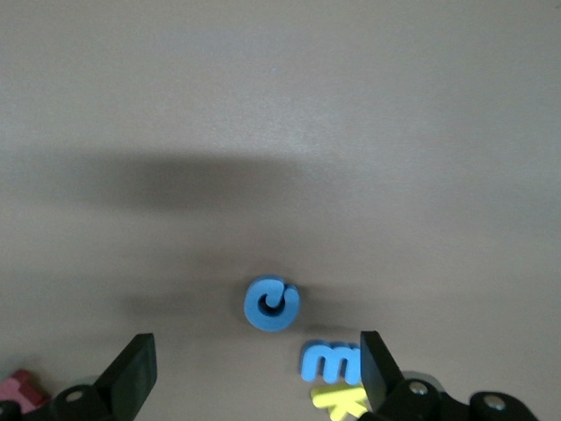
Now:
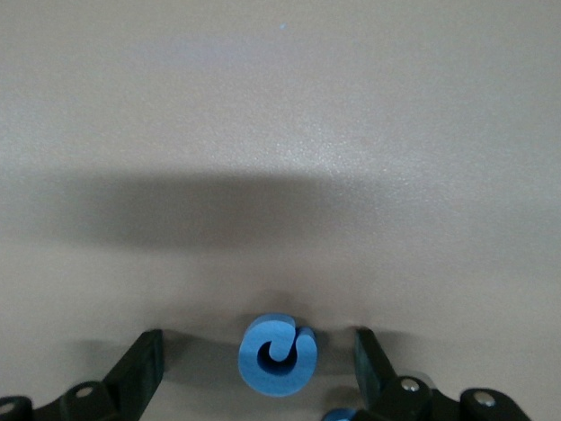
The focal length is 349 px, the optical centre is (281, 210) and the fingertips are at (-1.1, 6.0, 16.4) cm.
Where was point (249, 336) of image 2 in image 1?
[251, 290]
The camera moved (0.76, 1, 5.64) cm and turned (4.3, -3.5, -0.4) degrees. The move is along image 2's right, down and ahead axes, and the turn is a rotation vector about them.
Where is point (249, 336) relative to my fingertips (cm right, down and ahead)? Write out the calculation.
Same point in image 1: (251, 290)
Lens distortion: small
Without the rotation = (251, 290) rotated by (-4.3, 3.5, 0.4) degrees = (271, 318)
Parallax in x = 271 − 249 = 22 px
Pixels from centre = 271 − 281 = -10 px
Depth = (focal length × move right − pixels from centre × move ahead) / parallax = (349 × 0.76 − (-10) × 5.64) / 22 = (265.24 − (-56.4)) / 22 = 321.64 / 22 = 14.6 cm
Right of the camera = (x − centre x) × depth / focal length = (249 − 281) × 14.6 / 349 = -1.3 cm
Down from the camera = (y − centre y) × depth / focal length = (336 − 210) × 14.6 / 349 = 5.3 cm
From the fingertips = (right, down, depth) − fingertips = (-1.3, 5.3, 14.6) − (-1.1, 6.0, 16.4) = (-0.2, -0.7, -1.8) cm
Between the fingers? yes
